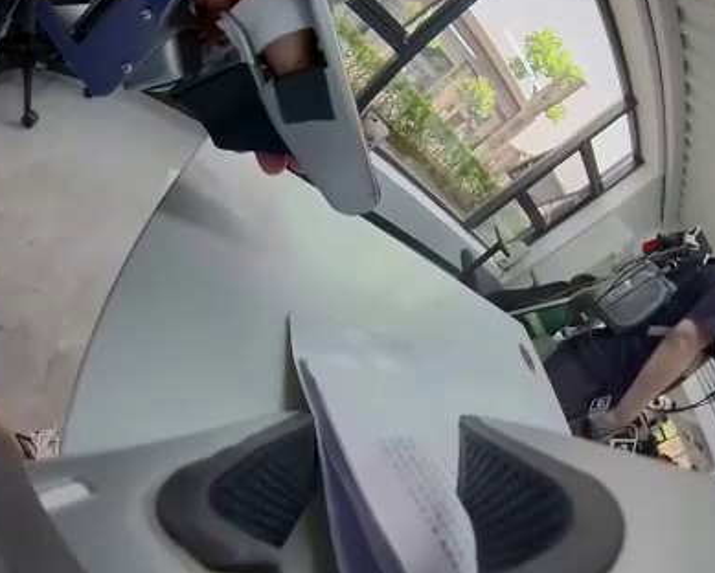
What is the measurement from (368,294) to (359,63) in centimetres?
194.4

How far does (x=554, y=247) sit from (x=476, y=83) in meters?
2.070

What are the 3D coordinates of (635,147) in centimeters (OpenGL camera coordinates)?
(300.3, 154.1, -196.0)

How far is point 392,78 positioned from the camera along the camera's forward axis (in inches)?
60.63

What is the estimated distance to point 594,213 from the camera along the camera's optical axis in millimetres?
2402

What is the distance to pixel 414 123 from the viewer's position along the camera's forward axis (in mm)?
1909

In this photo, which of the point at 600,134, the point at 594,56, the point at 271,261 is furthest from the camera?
the point at 600,134

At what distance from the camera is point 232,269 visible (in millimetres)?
135

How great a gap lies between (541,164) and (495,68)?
1.056 meters

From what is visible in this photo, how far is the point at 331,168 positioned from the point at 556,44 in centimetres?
257.8

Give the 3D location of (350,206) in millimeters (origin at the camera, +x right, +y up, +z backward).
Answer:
(-4, 41, -141)

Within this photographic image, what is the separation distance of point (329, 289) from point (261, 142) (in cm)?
9.4

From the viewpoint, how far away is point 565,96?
5.454 ft

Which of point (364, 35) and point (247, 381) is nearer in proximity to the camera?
point (247, 381)

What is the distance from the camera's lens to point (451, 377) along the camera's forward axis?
214 mm

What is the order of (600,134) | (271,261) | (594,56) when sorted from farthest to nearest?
(600,134), (594,56), (271,261)

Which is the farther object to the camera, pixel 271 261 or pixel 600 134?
pixel 600 134

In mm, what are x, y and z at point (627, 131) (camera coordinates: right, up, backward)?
(2775, 1642, -1857)

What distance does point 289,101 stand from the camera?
9.8cm

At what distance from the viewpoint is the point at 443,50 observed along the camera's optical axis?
57.33 inches

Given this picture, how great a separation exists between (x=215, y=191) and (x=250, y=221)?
27 mm

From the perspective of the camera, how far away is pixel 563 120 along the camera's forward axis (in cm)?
184.2
